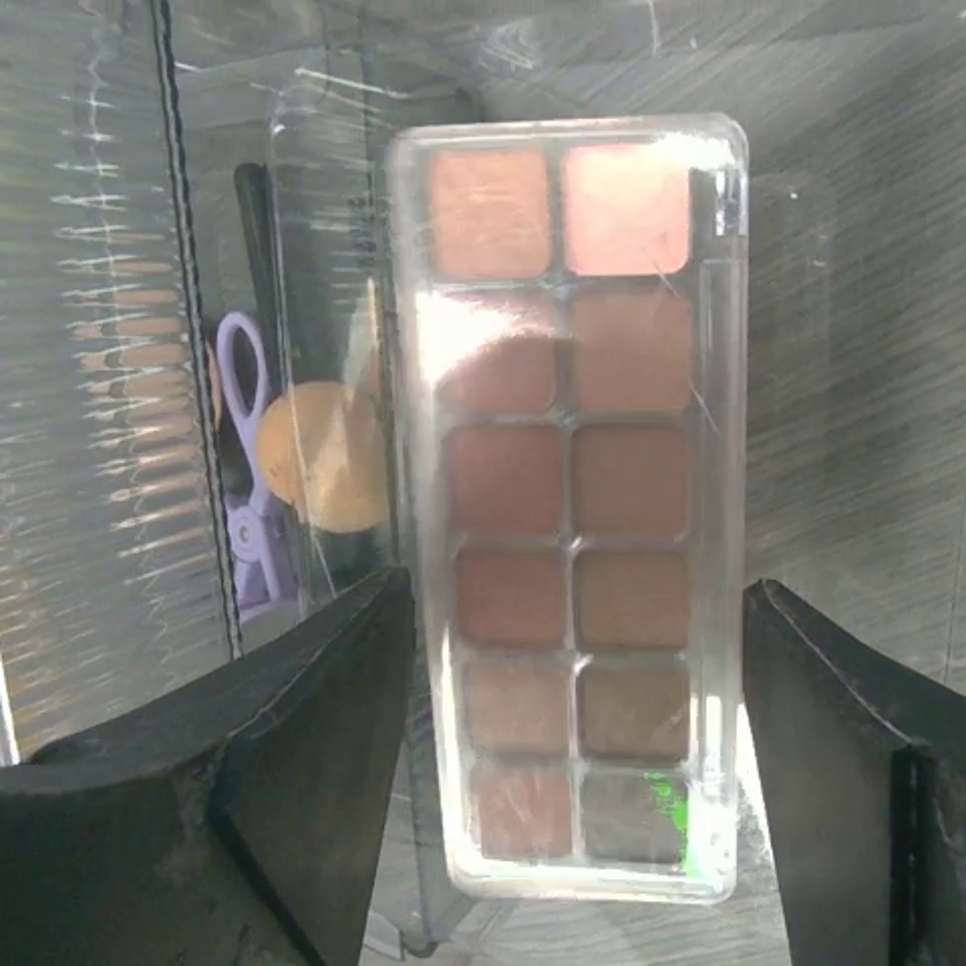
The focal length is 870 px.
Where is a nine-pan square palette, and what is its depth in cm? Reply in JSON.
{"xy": [568, 222], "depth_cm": 12.9}
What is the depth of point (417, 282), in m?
0.136
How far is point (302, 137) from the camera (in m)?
0.264
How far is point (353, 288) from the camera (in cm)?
26.8
